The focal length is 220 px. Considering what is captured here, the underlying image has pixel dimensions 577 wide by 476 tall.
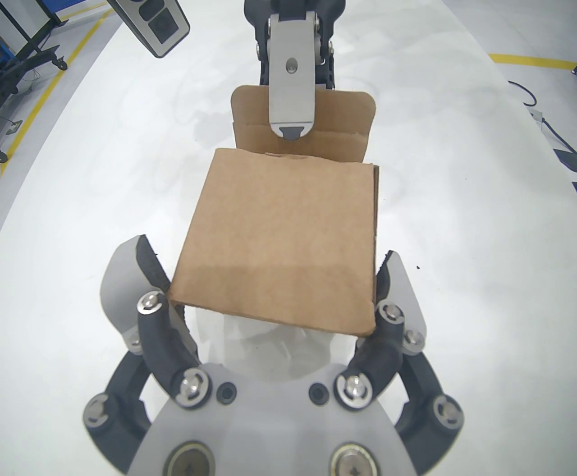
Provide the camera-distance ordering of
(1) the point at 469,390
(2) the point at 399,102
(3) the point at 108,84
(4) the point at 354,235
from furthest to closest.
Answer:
(3) the point at 108,84
(2) the point at 399,102
(1) the point at 469,390
(4) the point at 354,235

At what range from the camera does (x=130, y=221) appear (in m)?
0.195

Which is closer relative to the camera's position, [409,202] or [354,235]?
[354,235]

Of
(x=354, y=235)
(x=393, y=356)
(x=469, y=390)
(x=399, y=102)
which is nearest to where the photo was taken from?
(x=393, y=356)

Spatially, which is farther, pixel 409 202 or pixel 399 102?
pixel 399 102

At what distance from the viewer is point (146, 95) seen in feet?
0.874

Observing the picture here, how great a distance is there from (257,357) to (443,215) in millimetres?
188

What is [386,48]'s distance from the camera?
27.7cm

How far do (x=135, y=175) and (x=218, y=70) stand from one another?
18.3 centimetres

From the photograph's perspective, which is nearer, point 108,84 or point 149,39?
point 149,39

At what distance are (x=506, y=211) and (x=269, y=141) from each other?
21.4 cm

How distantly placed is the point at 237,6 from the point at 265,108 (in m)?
0.412

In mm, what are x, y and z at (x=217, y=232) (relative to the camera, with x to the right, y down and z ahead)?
(-25, -4, 93)

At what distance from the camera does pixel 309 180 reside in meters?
0.101

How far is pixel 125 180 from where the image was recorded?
8.45 inches

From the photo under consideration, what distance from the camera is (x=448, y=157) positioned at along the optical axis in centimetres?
20.1

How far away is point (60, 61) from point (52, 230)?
2482 millimetres

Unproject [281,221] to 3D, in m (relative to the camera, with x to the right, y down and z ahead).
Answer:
(0.002, -0.009, 0.093)

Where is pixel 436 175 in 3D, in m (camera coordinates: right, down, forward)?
(0.149, -0.062, 0.194)

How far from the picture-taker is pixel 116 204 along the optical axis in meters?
0.204

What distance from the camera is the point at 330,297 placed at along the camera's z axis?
0.260ft

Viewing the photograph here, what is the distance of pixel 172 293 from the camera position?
86 mm

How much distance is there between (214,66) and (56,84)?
7.515 ft
